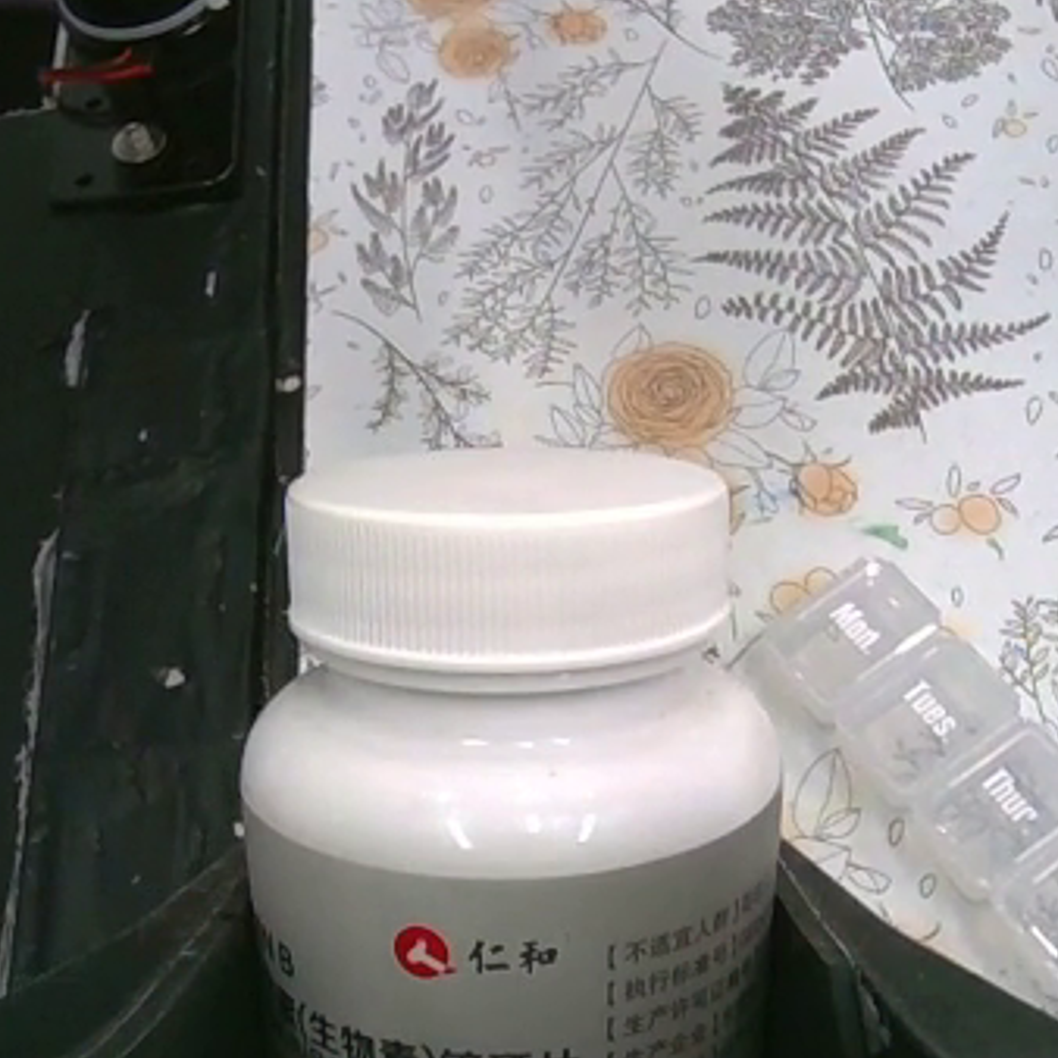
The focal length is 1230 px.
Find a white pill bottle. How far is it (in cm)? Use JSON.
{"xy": [514, 796], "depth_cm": 9.5}
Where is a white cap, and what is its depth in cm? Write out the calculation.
Location: (458, 561)
Edge pixels: (289, 560), (724, 560)
Size in the image = 724 − 289 = 435 px
Real size ≈ 3.6 cm
Depth = focal length × real size ÷ size in the image = 1230 × 3.6 ÷ 435 = 10.2 cm
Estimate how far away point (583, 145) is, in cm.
42.4
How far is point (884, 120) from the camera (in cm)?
41.6
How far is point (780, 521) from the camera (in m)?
0.35
